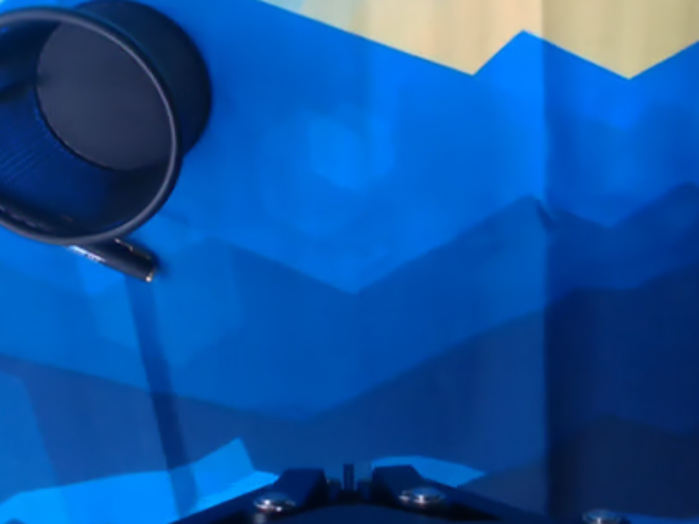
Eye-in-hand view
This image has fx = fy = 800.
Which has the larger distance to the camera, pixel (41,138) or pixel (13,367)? pixel (13,367)
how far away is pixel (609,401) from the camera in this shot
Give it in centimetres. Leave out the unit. 44.9
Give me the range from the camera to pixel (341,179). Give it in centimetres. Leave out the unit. 40.1
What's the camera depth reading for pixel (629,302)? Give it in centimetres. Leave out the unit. 42.8
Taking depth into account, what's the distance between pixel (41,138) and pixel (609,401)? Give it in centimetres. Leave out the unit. 32.9
